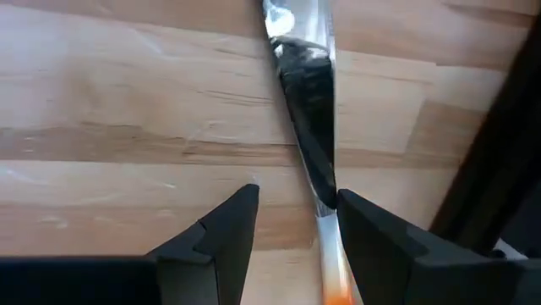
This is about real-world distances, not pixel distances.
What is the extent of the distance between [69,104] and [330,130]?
0.082 metres

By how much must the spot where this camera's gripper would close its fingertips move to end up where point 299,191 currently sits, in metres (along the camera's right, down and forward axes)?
(0.001, -0.003, 0.002)

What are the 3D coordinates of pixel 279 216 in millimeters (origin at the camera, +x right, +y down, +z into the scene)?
(4, 26, 115)

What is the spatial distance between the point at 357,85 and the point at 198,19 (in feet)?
0.184

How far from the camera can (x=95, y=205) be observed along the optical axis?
3.80 inches

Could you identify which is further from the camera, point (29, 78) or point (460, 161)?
point (460, 161)

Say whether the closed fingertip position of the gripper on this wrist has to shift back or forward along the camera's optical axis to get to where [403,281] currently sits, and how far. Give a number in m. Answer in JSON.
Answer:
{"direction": "back", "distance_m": 0.047}

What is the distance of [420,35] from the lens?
9.2 centimetres

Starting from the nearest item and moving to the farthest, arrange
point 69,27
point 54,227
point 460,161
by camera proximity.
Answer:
point 69,27 → point 54,227 → point 460,161

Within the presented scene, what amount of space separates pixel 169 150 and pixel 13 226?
0.061m

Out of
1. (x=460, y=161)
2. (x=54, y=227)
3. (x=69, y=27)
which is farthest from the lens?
(x=460, y=161)

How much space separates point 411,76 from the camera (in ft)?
0.321

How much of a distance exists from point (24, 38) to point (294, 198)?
0.321 ft

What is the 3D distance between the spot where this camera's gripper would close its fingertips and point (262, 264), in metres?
0.040

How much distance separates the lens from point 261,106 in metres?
0.092

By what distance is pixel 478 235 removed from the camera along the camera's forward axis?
12.8cm

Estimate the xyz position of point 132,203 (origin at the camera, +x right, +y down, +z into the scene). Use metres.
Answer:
(-0.050, 0.018, 0.099)

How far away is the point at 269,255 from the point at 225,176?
0.047 m

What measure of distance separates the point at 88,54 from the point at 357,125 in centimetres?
8.9

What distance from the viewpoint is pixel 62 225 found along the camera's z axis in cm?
9.7

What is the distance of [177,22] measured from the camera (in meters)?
0.076

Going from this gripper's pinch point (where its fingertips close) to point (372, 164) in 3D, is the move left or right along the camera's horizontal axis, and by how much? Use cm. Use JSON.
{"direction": "right", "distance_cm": 3.2}

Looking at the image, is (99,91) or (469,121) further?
(469,121)

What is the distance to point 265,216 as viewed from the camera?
11.4 centimetres

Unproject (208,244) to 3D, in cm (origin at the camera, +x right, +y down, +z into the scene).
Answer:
(-1.4, 2.1, 6.3)

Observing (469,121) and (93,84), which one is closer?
(93,84)

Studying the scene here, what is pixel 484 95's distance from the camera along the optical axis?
10.8cm
